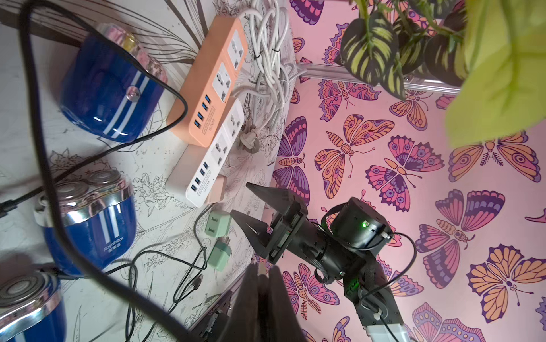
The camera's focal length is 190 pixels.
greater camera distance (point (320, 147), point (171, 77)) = point (320, 147)
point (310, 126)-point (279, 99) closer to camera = point (279, 99)
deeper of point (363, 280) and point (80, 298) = point (363, 280)
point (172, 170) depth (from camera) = 9.4 inches
